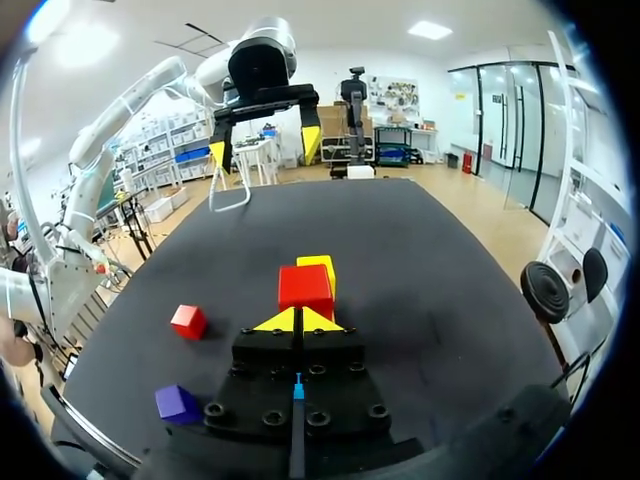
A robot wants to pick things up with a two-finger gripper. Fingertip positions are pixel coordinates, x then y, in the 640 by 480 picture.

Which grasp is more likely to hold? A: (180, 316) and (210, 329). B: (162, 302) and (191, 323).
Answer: A

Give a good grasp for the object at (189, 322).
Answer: [[184, 344], [212, 313]]

